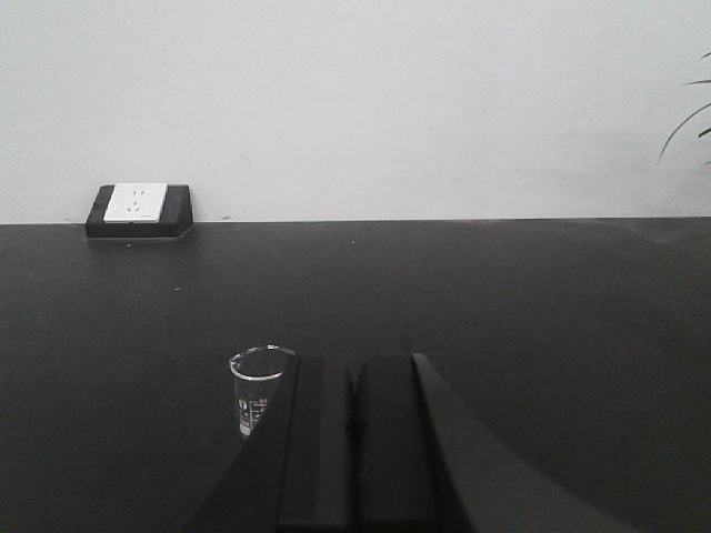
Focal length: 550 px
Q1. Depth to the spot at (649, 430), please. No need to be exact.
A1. It's about 16 inches away.

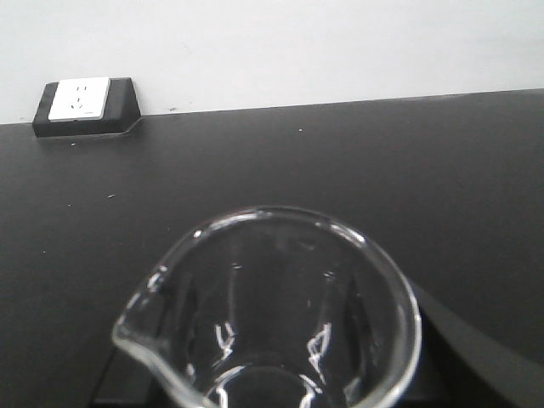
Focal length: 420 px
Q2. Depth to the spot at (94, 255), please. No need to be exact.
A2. It's about 15 inches away.

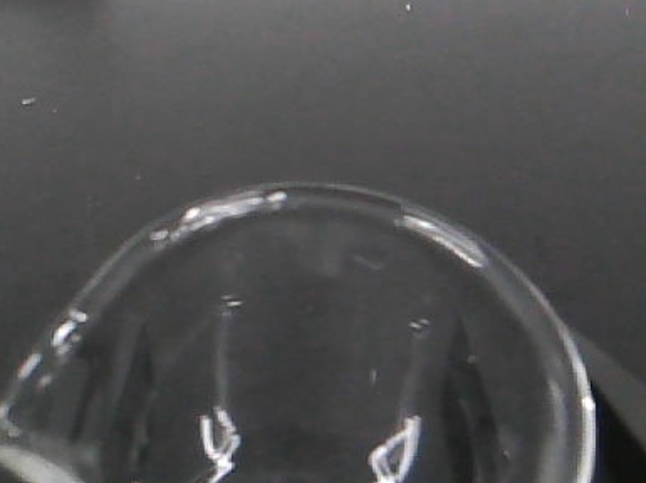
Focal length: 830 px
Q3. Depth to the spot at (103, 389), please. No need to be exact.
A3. It's about 4 inches away.

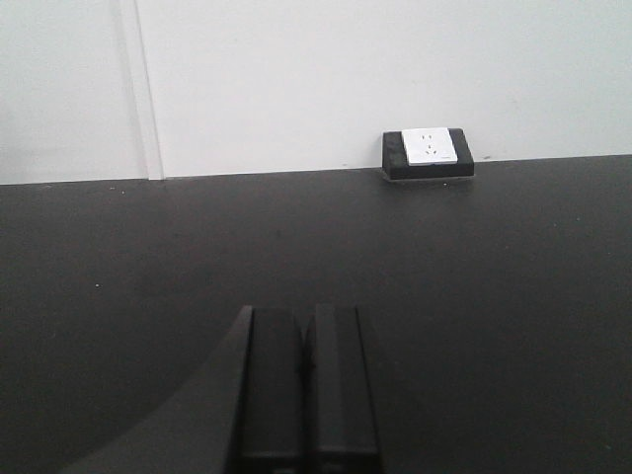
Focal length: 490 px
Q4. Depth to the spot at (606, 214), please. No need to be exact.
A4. It's about 26 inches away.

